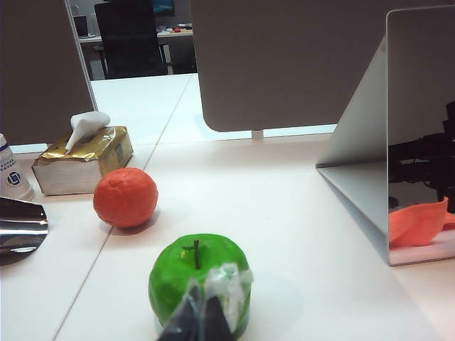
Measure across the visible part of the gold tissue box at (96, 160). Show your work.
Real size: about 15.8 cm
Edge pixels: (35, 177), (133, 150)
Apparent size = sqrt((133 - 35)^2 + (177 - 150)^2) = 102 px
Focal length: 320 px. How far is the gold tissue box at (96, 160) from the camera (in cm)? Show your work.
Depth = focal length * real size / apparent size = 320 * 15.8 / 102 = 49.6 cm
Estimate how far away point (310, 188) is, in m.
0.455
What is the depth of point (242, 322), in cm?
26.0
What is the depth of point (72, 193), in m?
0.488
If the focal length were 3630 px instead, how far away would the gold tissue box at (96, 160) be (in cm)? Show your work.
Depth = focal length * real size / apparent size = 3630 * 15.8 / 102 = 562.3 cm
